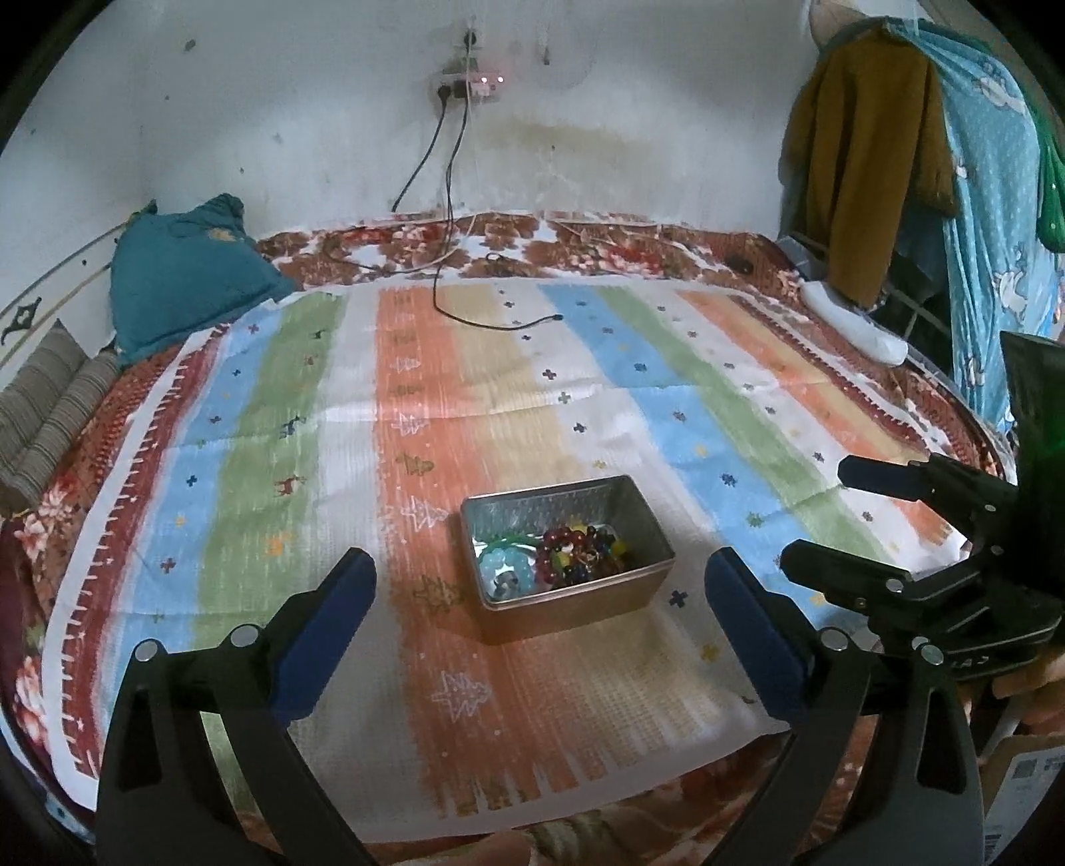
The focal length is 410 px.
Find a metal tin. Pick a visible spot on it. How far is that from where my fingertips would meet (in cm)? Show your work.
Where the fingertips would meet: at (538, 546), depth: about 13.1 cm
Metal tin: at (604, 500), depth: about 34.6 cm
Forward = object depth - fingertip depth = 34.6 - 13.1 = 21.5 cm
Right of the fingertips: about 5.6 cm
Down from the fingertips: about 1.8 cm
Straight-line distance = sqrt(forward^2 + right^2 + down^2) = sqrt(21.5^2 + 5.6^2 + 1.8^2) = 22.3 cm
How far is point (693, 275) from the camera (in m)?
0.99
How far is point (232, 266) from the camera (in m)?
0.62
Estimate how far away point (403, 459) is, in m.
0.40
